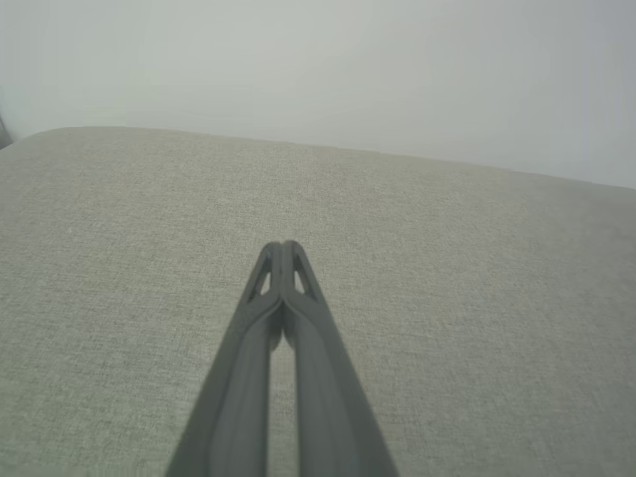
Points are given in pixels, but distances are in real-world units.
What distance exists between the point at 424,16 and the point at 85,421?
659mm

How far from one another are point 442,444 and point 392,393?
34 mm

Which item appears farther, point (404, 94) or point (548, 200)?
point (404, 94)

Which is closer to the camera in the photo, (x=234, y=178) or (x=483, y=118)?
(x=234, y=178)

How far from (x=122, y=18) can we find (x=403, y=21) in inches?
19.00

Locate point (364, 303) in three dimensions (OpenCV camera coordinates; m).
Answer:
(0.032, 0.044, 0.228)

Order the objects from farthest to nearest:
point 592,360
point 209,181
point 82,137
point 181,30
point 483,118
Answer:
point 483,118, point 181,30, point 82,137, point 209,181, point 592,360

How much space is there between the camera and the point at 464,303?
24.1 cm

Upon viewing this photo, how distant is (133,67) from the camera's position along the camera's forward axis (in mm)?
571

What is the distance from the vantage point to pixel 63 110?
61.8cm

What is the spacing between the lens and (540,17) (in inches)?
20.80

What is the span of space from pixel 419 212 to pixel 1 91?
33.08 inches

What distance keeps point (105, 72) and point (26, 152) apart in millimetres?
321

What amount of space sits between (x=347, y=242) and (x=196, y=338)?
13.9 centimetres

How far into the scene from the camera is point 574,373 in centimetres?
21.3

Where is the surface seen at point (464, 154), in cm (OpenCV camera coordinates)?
(29.7, -17.1, 67.3)

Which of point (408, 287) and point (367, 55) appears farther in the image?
point (367, 55)

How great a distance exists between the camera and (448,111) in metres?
0.622

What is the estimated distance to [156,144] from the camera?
1.275ft

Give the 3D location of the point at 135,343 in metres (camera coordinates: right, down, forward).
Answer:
(-0.106, 0.061, 0.183)

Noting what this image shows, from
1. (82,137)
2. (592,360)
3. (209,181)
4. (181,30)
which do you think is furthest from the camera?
(181,30)

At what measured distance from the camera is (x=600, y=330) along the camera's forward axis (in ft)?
0.789

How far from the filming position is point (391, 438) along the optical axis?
17.2 cm
